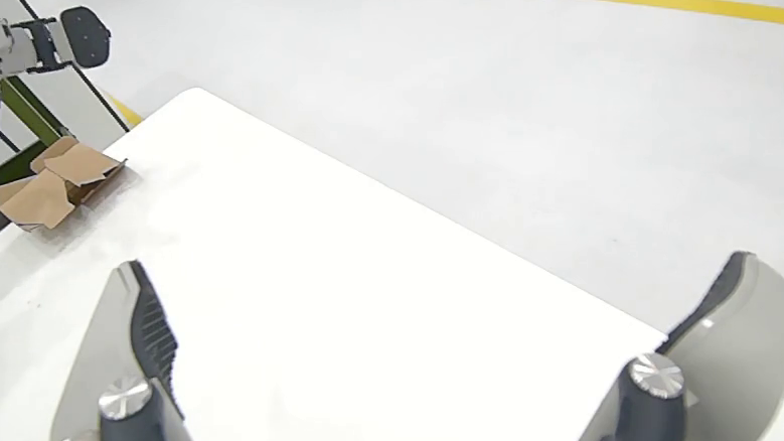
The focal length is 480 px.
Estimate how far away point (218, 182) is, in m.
0.563
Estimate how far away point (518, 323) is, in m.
0.358
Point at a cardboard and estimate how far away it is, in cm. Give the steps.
Position in the image: (70, 172)
Endpoints: (9, 219), (97, 152)
Apparent span = √((97 − 9)² + (219 − 152)²) = 111 px
Physical span ≈ 13.1 cm
Distance = focal length × physical span ÷ apparent span = 480 × 13.1 ÷ 111 = 56.6 cm
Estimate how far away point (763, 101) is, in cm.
126.8
